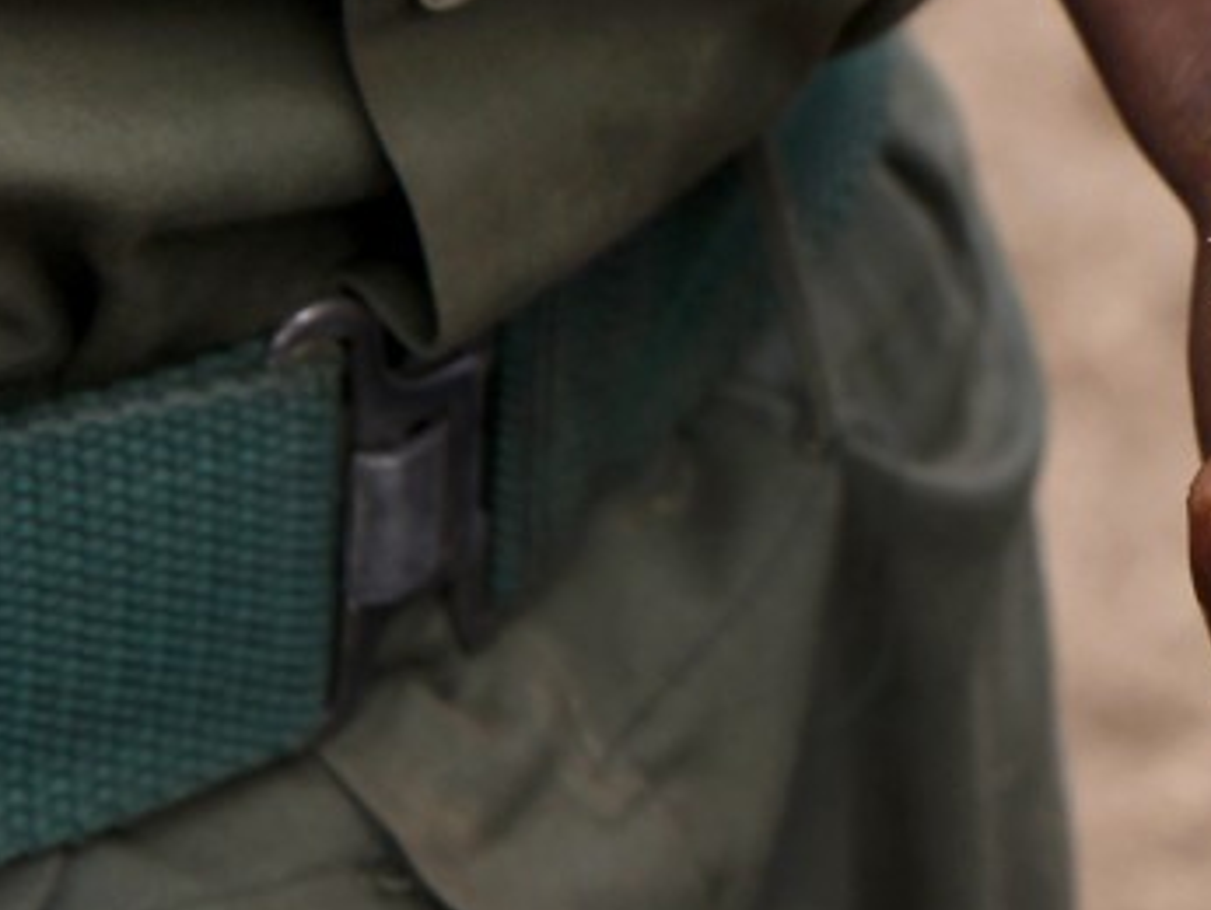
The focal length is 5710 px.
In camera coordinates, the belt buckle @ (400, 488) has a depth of 62.9cm.
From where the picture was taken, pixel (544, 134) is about 62.5cm away.
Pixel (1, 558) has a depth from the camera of 59.3cm.
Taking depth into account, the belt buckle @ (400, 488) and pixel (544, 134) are 4.2cm apart.
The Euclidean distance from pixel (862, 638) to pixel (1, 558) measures 14.7cm.
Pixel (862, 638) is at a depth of 71.7cm.
